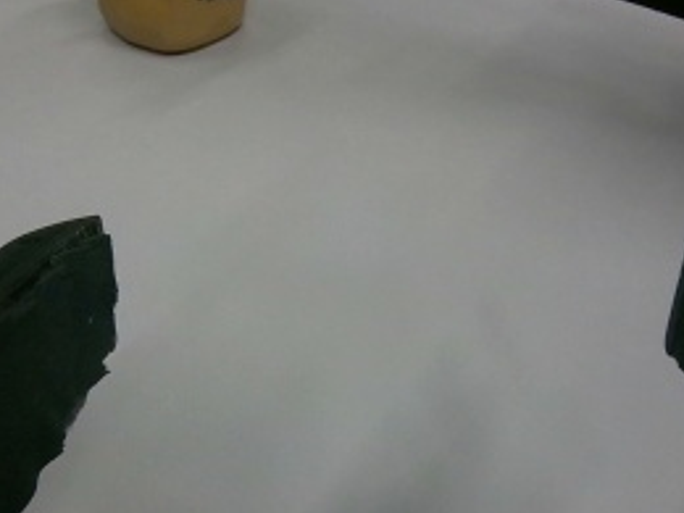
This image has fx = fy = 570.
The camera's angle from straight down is 45 deg.
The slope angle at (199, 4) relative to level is 87 deg.
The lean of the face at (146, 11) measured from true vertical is 10 deg.
